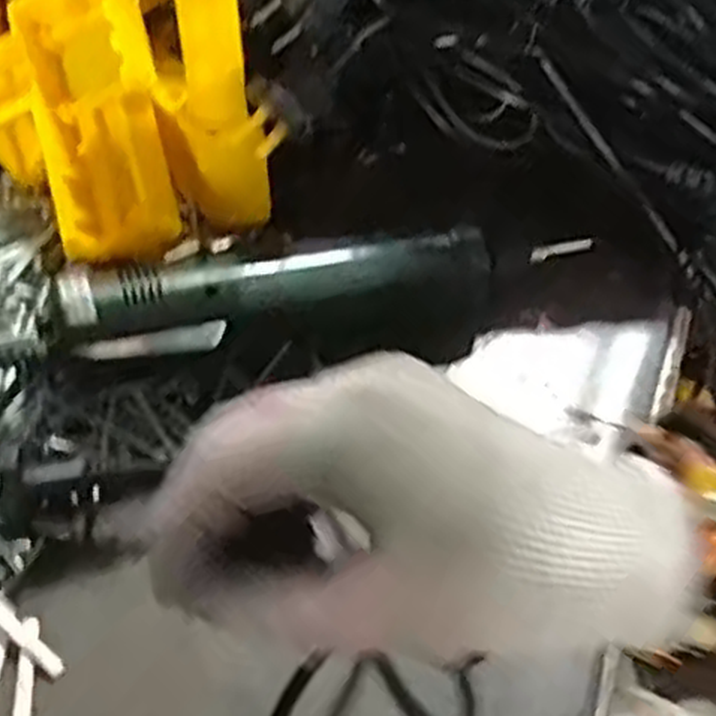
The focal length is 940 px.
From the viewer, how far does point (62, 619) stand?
1.140 ft

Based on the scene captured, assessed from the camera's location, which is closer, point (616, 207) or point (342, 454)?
point (342, 454)

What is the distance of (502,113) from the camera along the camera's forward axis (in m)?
0.434

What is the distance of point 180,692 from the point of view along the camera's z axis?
1.099 ft

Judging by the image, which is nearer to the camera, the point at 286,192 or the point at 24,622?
the point at 24,622

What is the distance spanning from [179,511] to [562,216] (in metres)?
0.288

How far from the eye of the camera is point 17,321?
38.7cm

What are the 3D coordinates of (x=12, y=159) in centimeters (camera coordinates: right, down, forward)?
(-15.3, -8.8, 41.7)

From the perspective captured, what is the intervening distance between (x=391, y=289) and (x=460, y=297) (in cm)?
3.2

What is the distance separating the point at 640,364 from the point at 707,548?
203 mm

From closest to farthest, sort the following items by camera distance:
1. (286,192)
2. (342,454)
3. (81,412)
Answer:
(342,454) < (81,412) < (286,192)

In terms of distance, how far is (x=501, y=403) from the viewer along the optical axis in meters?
0.415

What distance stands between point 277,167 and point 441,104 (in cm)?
10.0

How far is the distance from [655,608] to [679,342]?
24.0cm

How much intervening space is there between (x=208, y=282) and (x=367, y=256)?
0.229 feet

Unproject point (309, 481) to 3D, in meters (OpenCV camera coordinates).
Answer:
(-0.012, 0.030, 0.224)

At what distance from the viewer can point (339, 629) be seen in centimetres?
23.4

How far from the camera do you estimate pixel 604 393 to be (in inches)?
16.31

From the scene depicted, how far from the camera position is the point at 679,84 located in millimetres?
416

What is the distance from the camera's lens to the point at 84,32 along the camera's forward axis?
41.0 cm

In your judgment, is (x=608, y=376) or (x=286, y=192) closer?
(x=608, y=376)

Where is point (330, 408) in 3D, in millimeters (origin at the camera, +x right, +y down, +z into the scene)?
(-7, 12, 222)

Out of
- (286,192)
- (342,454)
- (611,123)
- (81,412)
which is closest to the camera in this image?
(342,454)
